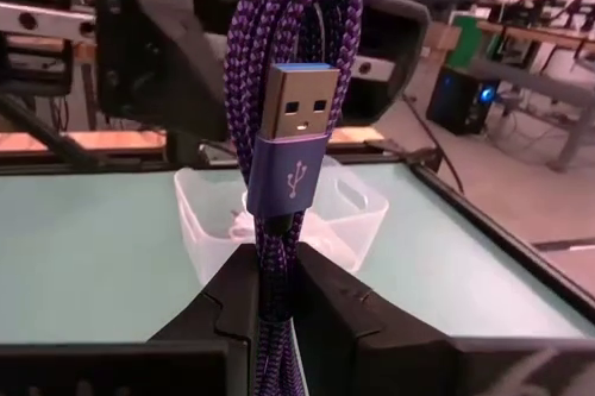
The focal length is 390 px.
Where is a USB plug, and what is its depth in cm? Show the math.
Pixel: (293, 129)
Edge pixels: (276, 216), (306, 63)
Size in the image = sqrt((306 - 276)^2 + (216 - 63)^2) = 156 px
Real size: about 3.2 cm
Depth = focal length * real size / size in the image = 390 * 3.2 / 156 = 8.0 cm
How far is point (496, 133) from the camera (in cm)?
313.7
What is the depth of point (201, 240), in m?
0.33
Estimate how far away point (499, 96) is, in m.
3.13
